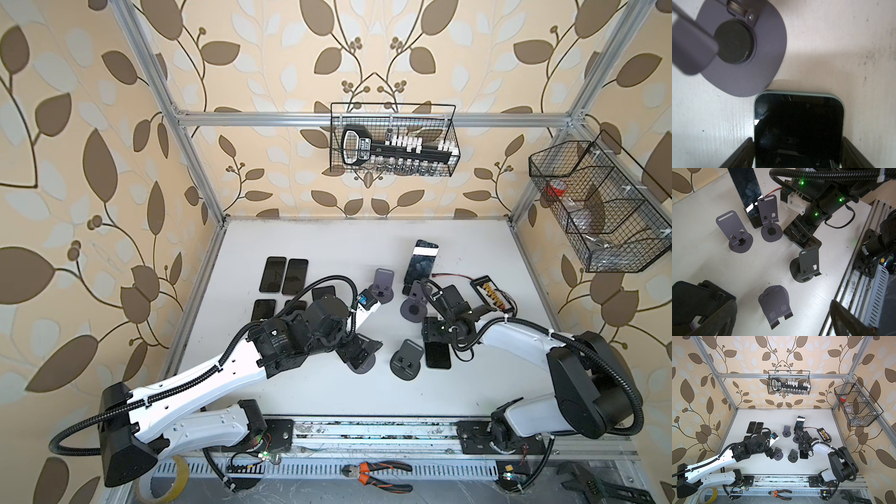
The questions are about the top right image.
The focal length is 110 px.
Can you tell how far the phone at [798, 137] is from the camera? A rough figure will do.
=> 9 centimetres
